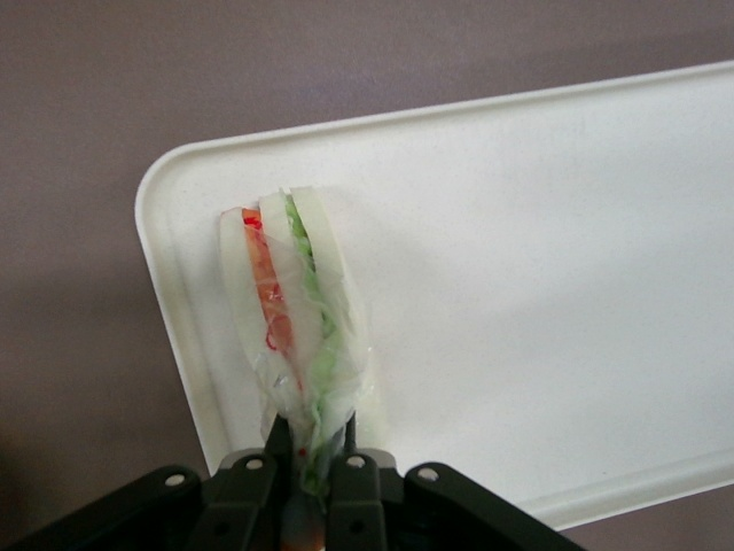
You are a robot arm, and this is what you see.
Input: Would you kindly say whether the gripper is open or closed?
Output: The gripper is closed on the end of the wrapped item.
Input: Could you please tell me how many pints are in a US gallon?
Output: Eight pints
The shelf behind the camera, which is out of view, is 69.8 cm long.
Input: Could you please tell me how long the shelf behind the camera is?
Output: The shelf behind the camera is 69.8 cm long.
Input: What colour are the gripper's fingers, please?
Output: Black
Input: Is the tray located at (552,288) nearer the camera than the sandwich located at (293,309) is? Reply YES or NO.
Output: NO
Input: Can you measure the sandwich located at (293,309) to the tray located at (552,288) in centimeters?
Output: About 17 cm
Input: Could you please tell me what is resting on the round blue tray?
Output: The tray is actually rectangular and white, and a wrapped sandwich is on it.
